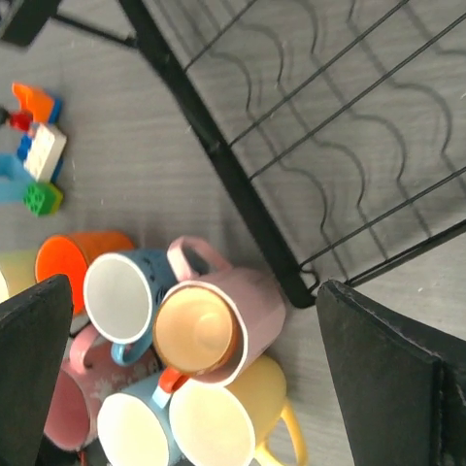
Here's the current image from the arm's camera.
In the photo, the light blue mug @ column 130, row 281 is found to the left of the gripper.
The lateral correction needed for the pink mug @ column 93, row 378 is to the left.
The separation between the fingertips and the yellow mug @ column 225, row 417 measures 228 millimetres.
